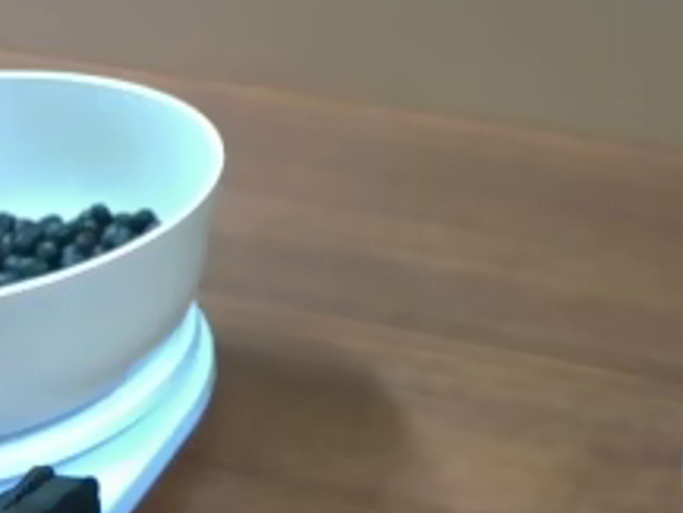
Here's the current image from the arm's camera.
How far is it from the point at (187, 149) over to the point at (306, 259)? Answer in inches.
~4.7 inches
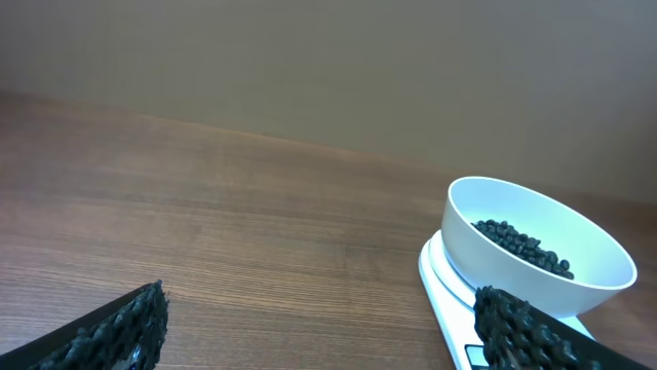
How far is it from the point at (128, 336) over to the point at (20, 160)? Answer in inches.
~18.0 inches
